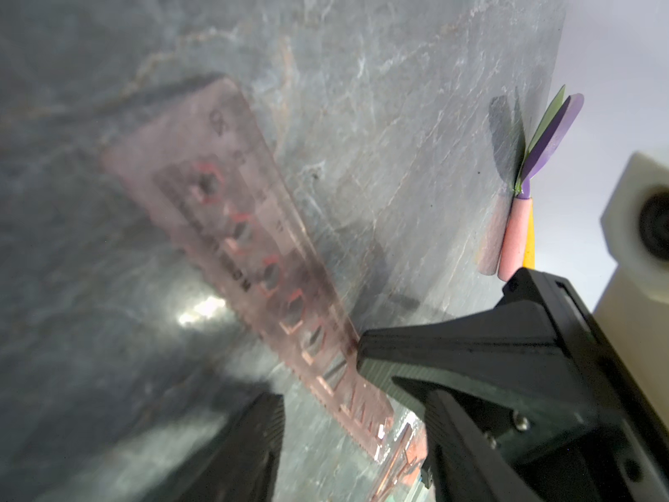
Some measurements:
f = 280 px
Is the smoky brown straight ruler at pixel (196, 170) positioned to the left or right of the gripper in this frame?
left

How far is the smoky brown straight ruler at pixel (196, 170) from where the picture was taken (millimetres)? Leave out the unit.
60

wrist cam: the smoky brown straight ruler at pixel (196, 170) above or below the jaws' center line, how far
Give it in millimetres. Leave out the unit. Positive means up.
+75

